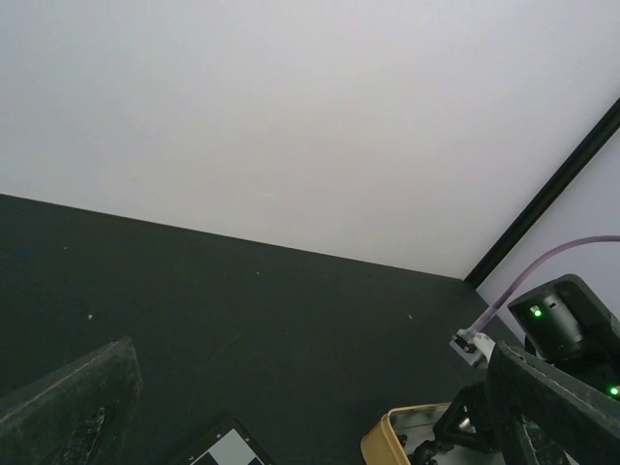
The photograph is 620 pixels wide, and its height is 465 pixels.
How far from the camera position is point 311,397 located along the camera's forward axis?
454mm

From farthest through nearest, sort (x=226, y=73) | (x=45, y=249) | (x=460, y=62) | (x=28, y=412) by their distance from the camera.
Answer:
(x=460, y=62) → (x=226, y=73) → (x=45, y=249) → (x=28, y=412)

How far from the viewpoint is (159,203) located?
0.593 meters

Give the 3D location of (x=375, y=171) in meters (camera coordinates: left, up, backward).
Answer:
(-0.117, 0.116, -0.695)

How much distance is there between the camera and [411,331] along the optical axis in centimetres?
66.6

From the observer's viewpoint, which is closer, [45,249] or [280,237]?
[45,249]

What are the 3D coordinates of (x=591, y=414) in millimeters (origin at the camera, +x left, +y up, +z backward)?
(-45, -29, -60)

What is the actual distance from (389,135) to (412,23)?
173 mm

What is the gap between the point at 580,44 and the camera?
2.203 ft

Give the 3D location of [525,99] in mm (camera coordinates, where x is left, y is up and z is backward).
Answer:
(-402, 255, -706)

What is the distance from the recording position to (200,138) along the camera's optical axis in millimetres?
553

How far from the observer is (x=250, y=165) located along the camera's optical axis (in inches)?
23.82

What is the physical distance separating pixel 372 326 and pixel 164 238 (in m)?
0.357

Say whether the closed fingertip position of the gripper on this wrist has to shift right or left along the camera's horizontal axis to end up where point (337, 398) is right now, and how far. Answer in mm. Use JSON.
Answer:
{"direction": "right", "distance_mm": 32}

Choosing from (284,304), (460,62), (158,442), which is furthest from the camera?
(460,62)

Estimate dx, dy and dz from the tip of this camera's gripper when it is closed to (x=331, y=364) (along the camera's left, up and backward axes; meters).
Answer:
(-0.027, -0.141, -0.417)

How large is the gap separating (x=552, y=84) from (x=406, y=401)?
2.077 ft

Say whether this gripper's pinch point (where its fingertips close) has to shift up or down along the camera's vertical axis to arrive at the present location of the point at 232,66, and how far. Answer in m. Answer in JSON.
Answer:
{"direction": "up", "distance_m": 0.260}

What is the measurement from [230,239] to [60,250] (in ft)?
0.823

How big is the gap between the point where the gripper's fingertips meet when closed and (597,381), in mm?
356

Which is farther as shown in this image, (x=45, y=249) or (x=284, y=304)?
(x=284, y=304)

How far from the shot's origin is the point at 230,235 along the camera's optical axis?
0.675 meters

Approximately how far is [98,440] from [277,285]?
0.521 m

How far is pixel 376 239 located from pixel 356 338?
27.5cm

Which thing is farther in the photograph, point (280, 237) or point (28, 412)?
point (280, 237)

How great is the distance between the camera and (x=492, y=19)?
589 millimetres

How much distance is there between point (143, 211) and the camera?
593 mm
